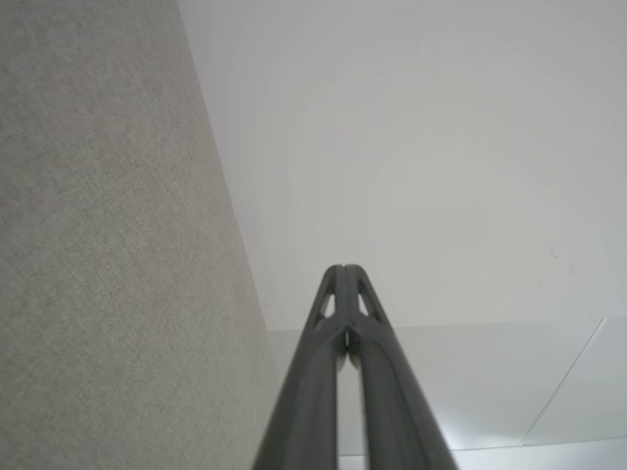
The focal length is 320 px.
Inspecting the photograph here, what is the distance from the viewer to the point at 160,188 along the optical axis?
266 mm

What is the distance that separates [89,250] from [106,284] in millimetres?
24

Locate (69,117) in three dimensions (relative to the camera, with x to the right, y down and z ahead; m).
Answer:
(-0.133, -0.064, 0.183)

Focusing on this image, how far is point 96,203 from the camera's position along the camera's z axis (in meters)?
0.199

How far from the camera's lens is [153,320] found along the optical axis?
24.7 centimetres

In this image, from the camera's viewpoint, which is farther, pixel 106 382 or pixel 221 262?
pixel 221 262

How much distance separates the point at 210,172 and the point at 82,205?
0.190 meters

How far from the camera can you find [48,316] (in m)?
0.167

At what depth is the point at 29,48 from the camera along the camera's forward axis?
158mm

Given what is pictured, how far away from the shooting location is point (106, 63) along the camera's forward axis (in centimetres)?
21.3

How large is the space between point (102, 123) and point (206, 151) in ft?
0.522

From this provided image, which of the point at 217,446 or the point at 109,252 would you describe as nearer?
the point at 109,252

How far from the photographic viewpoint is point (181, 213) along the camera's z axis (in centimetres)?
29.8

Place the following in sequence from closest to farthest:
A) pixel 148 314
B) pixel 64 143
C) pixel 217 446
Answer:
pixel 64 143, pixel 148 314, pixel 217 446

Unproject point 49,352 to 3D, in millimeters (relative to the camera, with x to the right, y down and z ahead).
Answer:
(-130, 58, 168)

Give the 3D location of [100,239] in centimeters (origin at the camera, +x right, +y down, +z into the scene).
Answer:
(-12.6, 0.2, 20.1)

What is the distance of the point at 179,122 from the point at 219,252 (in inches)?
5.71

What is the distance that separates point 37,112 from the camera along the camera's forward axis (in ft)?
0.538

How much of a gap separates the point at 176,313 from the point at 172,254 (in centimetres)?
4.8

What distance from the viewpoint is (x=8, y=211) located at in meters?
0.150

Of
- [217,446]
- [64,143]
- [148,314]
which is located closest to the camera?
[64,143]

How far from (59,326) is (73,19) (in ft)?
0.560

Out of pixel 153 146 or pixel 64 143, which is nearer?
pixel 64 143
